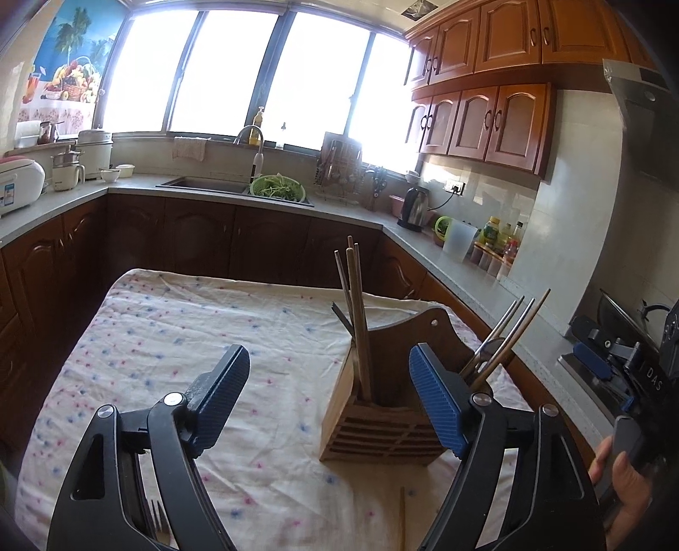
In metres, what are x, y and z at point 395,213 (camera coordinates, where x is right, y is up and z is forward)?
(0.446, 0.421, 1.622)

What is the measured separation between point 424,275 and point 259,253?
0.754 metres

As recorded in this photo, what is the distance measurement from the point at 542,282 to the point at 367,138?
1560 millimetres

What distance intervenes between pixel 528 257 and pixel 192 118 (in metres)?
2.128

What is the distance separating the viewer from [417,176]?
181.1cm

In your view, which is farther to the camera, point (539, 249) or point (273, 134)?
point (273, 134)

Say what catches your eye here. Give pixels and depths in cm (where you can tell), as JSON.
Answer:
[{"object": "L-shaped grey counter", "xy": [446, 263]}, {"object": "white jug", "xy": [458, 246], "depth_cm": 100.8}, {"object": "fork", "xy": [158, 521]}, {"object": "flower-print cloth", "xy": [178, 339], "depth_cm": 34.7}, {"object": "rice cooker", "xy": [17, 187]}, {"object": "wooden utensil holder", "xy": [382, 407]}]

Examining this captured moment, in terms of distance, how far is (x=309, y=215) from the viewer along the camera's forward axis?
119.2 cm

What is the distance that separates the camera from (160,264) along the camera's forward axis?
113.4cm

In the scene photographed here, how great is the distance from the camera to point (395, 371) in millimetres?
248

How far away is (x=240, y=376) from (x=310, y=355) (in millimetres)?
311

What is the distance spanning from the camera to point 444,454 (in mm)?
267

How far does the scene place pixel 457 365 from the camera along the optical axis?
9.78 inches

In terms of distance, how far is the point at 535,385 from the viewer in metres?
0.406

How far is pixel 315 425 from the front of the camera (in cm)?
28.6

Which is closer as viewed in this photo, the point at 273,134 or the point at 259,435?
the point at 259,435

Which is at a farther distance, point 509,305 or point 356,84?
point 356,84

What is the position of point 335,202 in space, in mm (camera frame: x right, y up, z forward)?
(49, 444, 1499)
